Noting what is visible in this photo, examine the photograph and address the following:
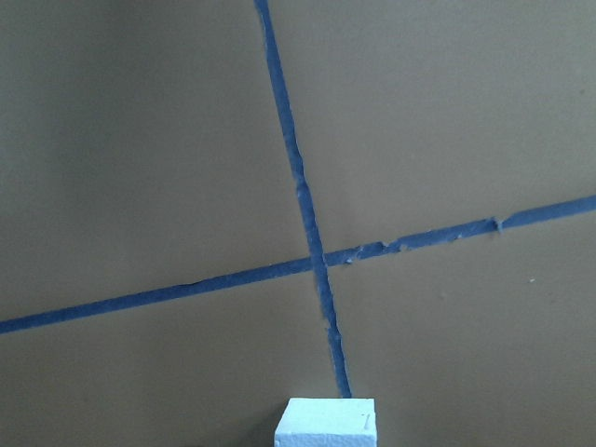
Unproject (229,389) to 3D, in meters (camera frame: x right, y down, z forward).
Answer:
(-0.051, 0.124, 0.318)

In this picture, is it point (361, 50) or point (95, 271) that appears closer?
point (361, 50)

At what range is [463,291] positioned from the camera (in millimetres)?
299

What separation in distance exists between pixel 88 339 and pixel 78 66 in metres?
0.216

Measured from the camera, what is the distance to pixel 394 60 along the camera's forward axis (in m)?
0.310

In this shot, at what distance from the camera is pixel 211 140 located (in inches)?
12.86

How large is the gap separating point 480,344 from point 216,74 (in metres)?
0.273

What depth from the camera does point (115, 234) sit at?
33.4 centimetres

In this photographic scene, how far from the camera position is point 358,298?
30.8 centimetres

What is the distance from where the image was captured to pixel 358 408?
285 millimetres

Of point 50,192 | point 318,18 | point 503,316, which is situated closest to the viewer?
point 503,316

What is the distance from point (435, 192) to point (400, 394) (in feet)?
0.472

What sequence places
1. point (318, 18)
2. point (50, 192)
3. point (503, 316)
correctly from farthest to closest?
1. point (50, 192)
2. point (318, 18)
3. point (503, 316)

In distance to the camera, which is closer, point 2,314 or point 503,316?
point 503,316

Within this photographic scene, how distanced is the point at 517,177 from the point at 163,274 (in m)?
0.265

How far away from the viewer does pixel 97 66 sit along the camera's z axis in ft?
1.119

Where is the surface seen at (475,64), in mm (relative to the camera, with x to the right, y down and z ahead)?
(124, -111, 302)

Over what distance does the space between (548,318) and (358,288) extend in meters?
0.129

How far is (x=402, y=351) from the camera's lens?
0.992ft

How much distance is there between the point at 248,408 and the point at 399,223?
0.572 feet

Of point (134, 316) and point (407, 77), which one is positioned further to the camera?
point (134, 316)

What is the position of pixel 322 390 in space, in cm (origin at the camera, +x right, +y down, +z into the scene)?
(1.7, 12.1, 30.9)

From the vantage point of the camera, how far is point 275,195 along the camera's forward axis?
12.54 inches
